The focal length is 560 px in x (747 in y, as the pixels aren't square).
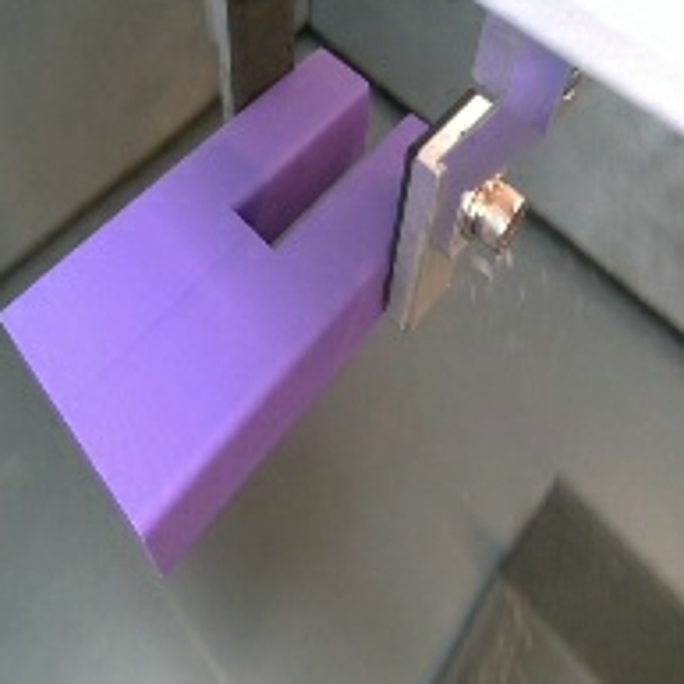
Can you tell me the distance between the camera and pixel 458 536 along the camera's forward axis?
25.4 centimetres

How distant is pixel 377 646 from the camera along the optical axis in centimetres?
23.1

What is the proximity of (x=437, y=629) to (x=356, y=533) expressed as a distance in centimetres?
4.4

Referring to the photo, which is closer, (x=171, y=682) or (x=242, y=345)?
(x=242, y=345)

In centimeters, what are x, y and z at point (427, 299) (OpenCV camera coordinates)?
(2.0, -0.8, 13.6)

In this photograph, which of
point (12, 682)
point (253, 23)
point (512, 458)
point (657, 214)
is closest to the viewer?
point (253, 23)

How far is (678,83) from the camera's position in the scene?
6.4 cm

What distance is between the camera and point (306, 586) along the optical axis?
23.7 cm

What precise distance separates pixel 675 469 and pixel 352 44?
0.857 ft

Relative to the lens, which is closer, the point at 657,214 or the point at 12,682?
the point at 12,682

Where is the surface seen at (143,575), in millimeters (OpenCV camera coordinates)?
(-84, 74, 229)

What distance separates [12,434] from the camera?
0.245 m

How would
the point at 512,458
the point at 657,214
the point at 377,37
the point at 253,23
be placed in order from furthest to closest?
the point at 377,37, the point at 657,214, the point at 512,458, the point at 253,23

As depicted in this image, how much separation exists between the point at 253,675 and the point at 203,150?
158 mm

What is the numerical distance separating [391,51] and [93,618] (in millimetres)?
294

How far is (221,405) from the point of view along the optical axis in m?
0.109

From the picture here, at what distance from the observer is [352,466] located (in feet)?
0.856

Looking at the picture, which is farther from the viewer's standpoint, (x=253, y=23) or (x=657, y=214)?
(x=657, y=214)

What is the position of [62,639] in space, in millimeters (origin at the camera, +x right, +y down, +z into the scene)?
(-112, 90, 215)

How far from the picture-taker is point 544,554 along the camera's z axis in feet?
0.768

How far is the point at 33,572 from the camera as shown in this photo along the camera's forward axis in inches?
8.79

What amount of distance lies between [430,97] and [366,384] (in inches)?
6.01

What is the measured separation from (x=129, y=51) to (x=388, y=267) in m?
0.238
